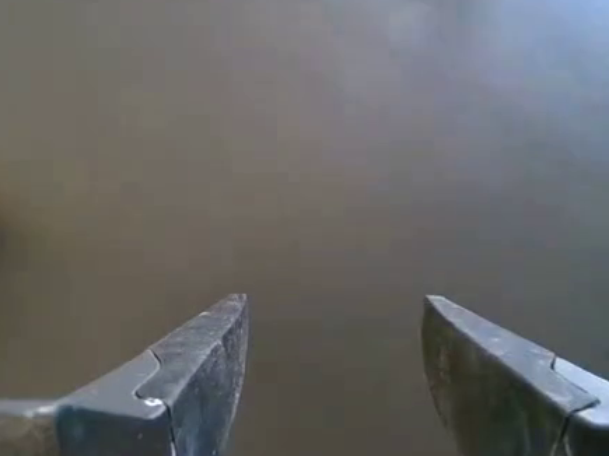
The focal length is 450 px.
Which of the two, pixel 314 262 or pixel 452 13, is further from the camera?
pixel 452 13

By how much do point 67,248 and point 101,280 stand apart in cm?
2.3

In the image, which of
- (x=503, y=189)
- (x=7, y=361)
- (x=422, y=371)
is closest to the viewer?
(x=422, y=371)

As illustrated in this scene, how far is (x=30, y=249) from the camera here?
21.1cm

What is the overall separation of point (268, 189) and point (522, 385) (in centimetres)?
18.2

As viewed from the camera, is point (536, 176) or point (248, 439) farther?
point (536, 176)

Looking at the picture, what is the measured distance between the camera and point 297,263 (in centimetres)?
23.3

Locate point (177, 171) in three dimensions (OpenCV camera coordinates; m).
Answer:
(-0.065, -0.029, 0.227)

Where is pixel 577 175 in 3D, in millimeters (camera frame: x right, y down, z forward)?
(156, -30, 267)

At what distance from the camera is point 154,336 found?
216mm

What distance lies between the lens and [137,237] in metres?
0.220

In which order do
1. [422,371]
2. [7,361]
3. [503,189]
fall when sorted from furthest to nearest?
[503,189] → [7,361] → [422,371]

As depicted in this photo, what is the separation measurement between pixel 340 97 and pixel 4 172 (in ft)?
0.572

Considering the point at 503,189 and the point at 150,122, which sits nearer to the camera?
the point at 150,122

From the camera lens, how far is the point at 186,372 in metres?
0.066

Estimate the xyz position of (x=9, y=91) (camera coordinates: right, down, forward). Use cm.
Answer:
(-14.7, -6.8, 21.7)

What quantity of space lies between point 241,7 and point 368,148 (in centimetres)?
10.2

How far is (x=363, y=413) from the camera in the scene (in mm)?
230

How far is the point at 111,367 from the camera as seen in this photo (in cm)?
21.1

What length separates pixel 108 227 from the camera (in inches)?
8.60

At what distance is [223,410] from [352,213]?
0.538 ft

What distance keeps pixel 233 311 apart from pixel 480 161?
0.676ft

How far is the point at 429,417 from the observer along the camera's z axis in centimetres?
23.6
